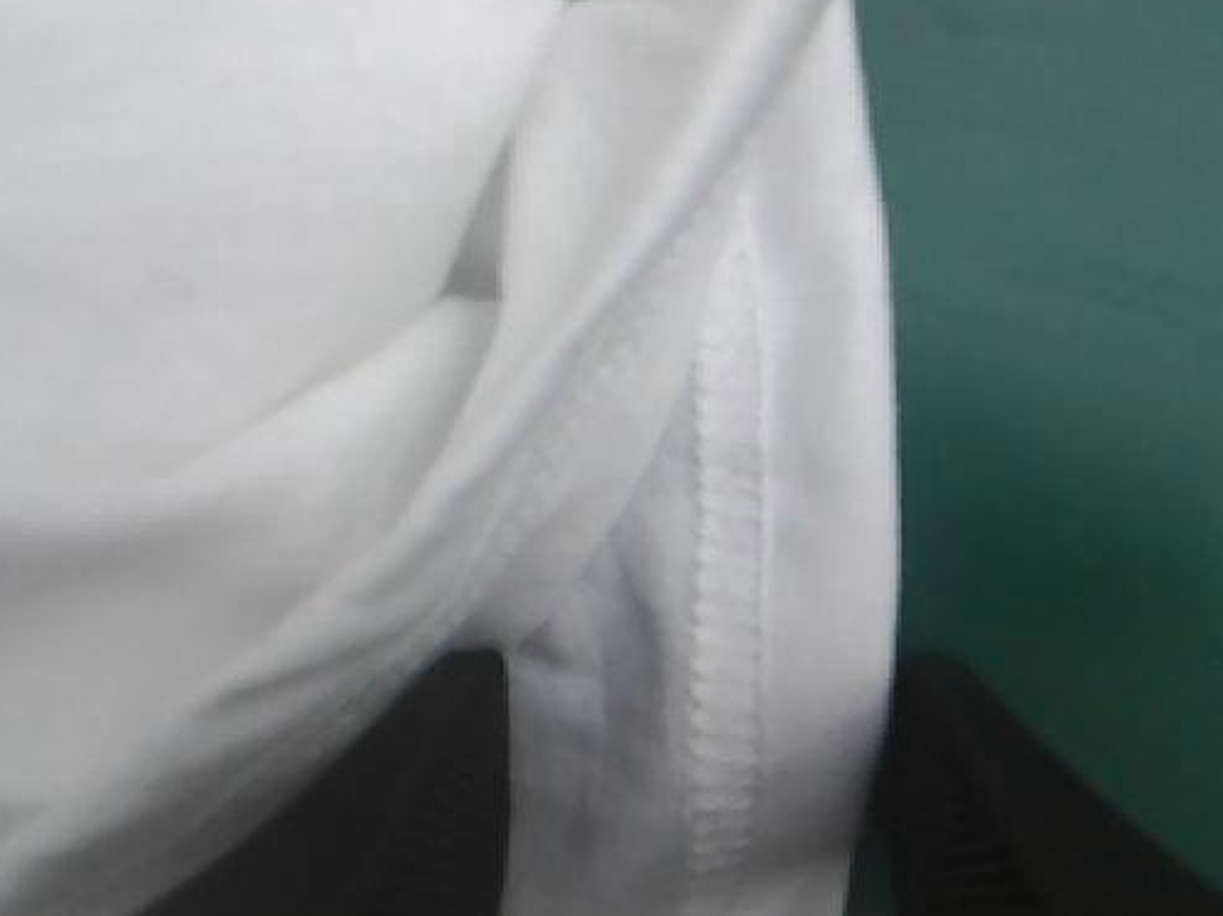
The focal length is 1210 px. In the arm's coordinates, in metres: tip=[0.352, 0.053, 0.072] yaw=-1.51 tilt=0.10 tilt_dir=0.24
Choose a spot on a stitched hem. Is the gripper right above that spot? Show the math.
Stitched hem: at (720, 602)
Going straight down, the gripper lands at: (700, 740)
Error right in the picture ≈ 0.001 m
Error up in the picture ≈ 0.019 m
Picture right, in the arm's axes = (cos(yaw), sin(yaw)) = (cos(-1.51), sin(-1.51)) = (0.061, -0.998)
Picture up, in the arm's axes = (-sin(yaw), cos(yaw)) = (0.998, 0.061)
Move = error right · picture right + error up · picture up = 0.001 · (0.061, -0.998) + 0.019 · (0.998, 0.061) = (0.019, 0.000) m
New position = tip + move = (0.352, 0.053) + (0.019, 0.000) = (0.371, 0.053) m
Length of the move = √(0.019² + 0.000²) = 0.019 m
Lined up (within 0.02 m)? 0.019 < 0.02, so yes
